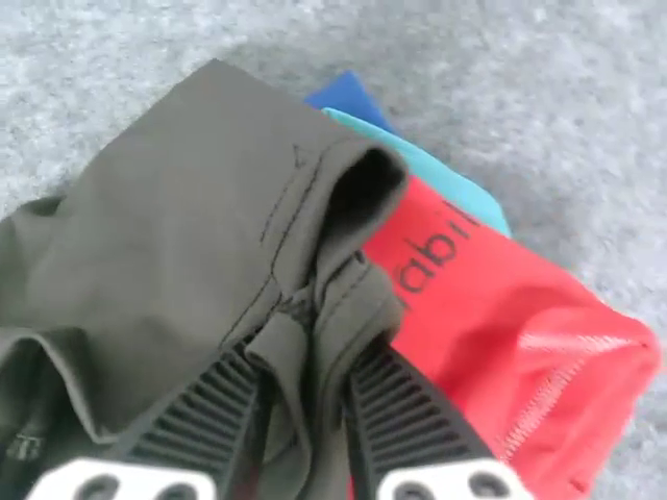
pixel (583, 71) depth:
24.8 centimetres
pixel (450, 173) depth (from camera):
21.5 centimetres
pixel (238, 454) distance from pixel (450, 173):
16.4 centimetres
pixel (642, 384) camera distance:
16.4 centimetres
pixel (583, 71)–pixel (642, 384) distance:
16.6 centimetres
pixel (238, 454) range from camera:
8.5 centimetres
